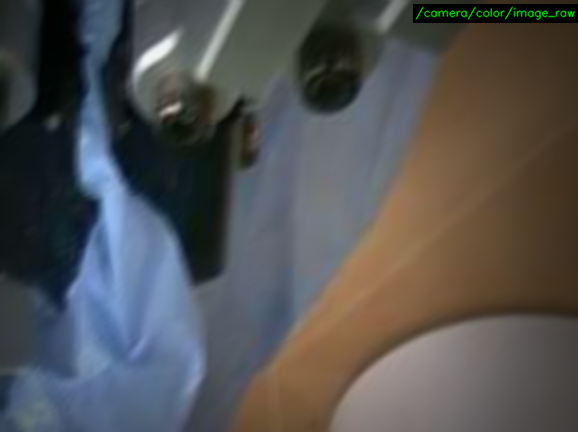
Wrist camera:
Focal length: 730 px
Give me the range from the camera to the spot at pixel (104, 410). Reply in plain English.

It's roughly 0.10 m from the lens.

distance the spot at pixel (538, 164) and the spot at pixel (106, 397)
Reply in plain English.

0.45 m

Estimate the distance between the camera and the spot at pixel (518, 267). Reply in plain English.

The spot at pixel (518, 267) sits about 0.55 m away.

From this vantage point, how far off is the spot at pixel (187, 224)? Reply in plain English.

Its depth is about 0.11 m.

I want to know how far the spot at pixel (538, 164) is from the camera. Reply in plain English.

0.51 m.

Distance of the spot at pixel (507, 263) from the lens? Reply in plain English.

0.55 m.

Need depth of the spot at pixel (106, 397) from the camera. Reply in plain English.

Estimated at 0.10 m.

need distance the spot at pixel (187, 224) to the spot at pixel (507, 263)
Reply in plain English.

About 0.48 m, straight-line.

